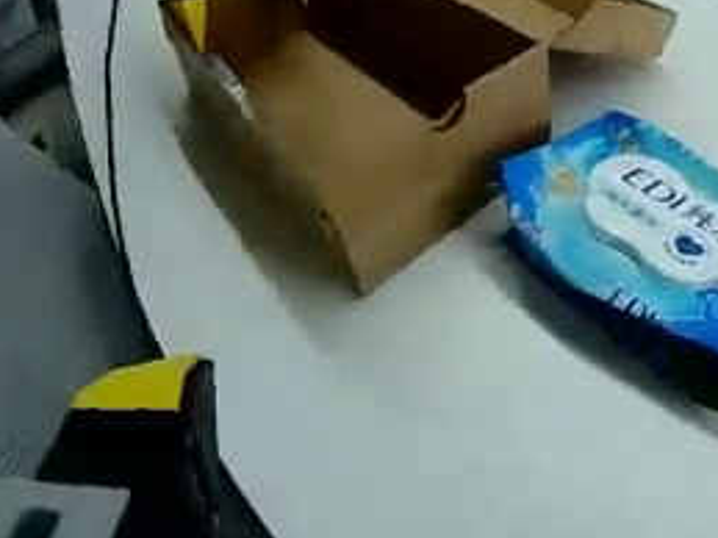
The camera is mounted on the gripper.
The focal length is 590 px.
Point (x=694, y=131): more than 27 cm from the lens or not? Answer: Yes.
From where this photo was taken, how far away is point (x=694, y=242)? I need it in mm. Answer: Approximately 250 mm.
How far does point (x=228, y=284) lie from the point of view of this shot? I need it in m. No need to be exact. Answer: Approximately 0.36 m.
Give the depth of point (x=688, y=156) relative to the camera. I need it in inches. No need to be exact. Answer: Approximately 11 in.
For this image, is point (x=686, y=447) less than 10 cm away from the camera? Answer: No.
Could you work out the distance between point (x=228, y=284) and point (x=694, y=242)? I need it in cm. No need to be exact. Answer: Approximately 27 cm.
